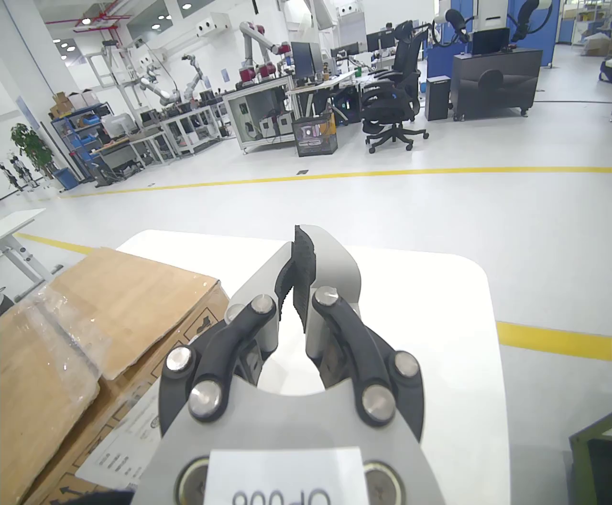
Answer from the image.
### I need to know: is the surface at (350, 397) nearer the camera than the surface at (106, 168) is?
yes

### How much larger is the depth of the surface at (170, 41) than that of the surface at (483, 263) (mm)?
roughly 4383 millimeters

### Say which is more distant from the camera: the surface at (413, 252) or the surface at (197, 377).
the surface at (413, 252)

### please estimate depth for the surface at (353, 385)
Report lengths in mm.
roughly 63 millimeters

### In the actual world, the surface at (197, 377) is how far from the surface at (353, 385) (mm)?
roughly 43 millimeters

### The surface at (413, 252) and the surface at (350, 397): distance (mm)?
roughly 413 millimeters

